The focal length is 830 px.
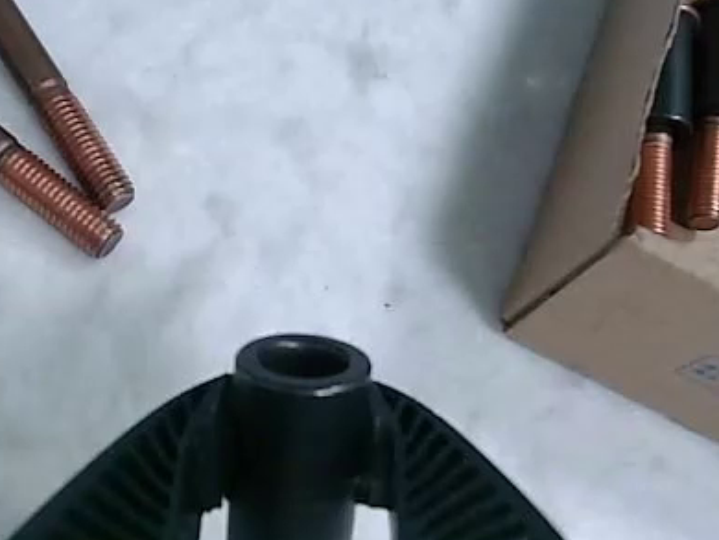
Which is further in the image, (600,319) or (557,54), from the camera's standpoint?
(557,54)

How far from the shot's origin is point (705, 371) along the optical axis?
0.16 meters

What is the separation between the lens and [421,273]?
7.17 inches

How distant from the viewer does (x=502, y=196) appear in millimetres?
196

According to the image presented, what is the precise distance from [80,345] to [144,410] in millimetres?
19

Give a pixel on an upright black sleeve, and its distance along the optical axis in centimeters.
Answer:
(299, 496), 11.5 centimeters

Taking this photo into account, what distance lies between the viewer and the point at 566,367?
0.18 m

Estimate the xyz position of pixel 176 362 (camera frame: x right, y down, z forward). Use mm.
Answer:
(-36, 18, 163)

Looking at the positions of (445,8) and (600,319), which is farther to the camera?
(445,8)

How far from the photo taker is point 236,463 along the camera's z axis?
0.385ft

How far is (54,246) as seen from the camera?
0.17 metres

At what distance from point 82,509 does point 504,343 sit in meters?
0.10

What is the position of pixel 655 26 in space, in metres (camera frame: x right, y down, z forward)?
(0.060, -0.050, 0.178)

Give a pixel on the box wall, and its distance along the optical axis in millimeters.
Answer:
(659, 293), 145 millimeters

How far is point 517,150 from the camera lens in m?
0.20

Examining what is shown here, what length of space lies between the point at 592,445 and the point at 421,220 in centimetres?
6.0

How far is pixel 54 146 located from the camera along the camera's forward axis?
177 millimetres

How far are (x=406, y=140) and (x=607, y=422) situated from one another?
7.8 centimetres
